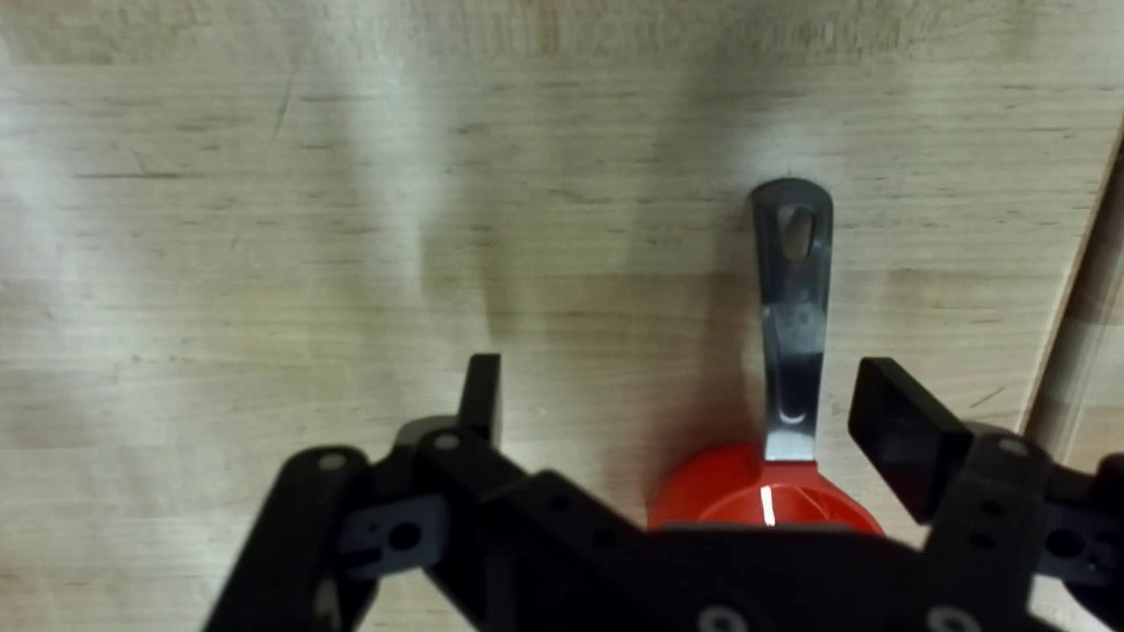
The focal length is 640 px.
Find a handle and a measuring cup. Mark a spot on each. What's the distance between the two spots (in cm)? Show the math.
Handle: at (794, 273), depth ≈ 15.9 cm
Measuring cup: at (751, 484), depth ≈ 16.0 cm
Gap in the image plane ≈ 5.3 cm
Depth gap = 16.0 - 15.9 = 0.1 cm
Total distance = √(gap in the image plane² + depth gap²) = √(5.3² + 0.1²) = 5.3 cm
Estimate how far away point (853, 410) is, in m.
0.16
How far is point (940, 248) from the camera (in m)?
0.17
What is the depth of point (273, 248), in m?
0.17
